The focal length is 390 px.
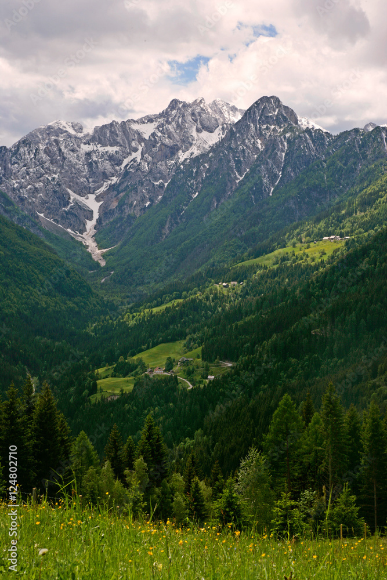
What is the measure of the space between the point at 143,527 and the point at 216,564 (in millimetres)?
2769

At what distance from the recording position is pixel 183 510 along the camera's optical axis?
1764 inches

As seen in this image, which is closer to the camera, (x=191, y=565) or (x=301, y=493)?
(x=191, y=565)

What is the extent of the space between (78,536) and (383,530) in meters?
50.8

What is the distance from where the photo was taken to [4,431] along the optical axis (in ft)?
120

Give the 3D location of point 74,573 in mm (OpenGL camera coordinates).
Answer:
(-1948, -4653, -6328)

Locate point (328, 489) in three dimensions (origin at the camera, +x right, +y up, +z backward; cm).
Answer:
(1694, -2516, -4862)

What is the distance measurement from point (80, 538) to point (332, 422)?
1829 inches

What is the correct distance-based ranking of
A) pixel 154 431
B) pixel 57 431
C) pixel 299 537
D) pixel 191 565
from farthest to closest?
1. pixel 154 431
2. pixel 57 431
3. pixel 299 537
4. pixel 191 565

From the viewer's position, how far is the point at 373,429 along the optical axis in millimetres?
47562

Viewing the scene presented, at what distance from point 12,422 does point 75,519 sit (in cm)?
3276

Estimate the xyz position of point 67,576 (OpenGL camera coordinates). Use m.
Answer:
(-2.03, -4.60, -6.21)

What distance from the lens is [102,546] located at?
7.48 metres

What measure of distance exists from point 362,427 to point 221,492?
23.3 metres

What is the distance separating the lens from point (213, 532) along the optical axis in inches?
463

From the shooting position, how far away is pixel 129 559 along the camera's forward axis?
712 cm

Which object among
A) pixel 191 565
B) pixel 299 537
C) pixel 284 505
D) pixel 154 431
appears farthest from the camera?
pixel 154 431

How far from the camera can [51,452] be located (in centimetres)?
4109

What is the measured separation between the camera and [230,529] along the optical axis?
42.5ft

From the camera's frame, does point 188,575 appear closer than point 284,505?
Yes

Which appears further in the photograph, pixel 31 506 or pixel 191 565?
pixel 31 506

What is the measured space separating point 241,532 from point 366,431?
4406 cm

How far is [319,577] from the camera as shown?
24.0 ft
